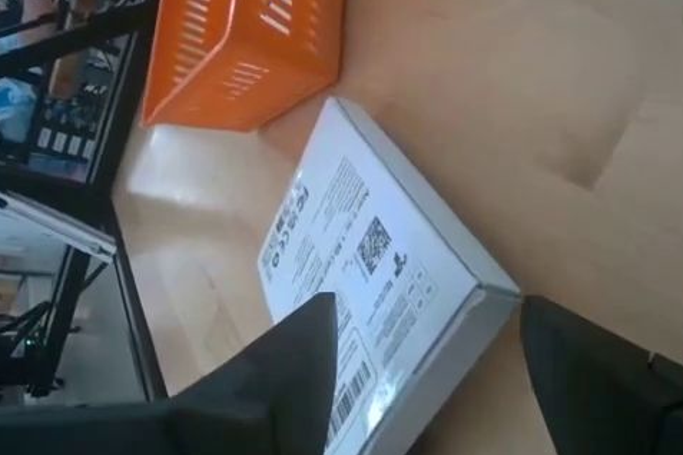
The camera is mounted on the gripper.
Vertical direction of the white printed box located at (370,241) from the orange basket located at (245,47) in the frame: down
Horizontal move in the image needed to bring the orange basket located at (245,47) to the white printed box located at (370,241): right.
